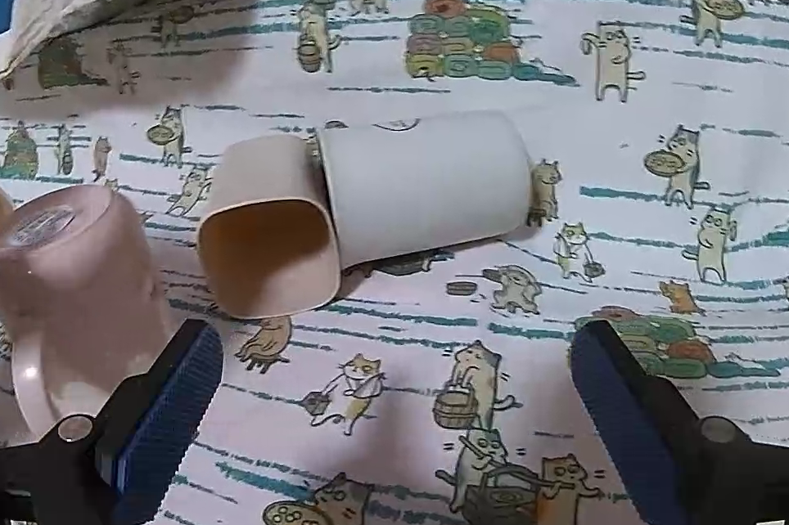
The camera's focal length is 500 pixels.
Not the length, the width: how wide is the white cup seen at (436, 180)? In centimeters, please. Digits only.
7.1

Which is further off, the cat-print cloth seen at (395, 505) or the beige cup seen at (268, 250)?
beige cup

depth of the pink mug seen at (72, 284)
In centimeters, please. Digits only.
15.7

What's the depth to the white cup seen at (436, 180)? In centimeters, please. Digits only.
26.2

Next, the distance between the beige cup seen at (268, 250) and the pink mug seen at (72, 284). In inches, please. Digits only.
5.7

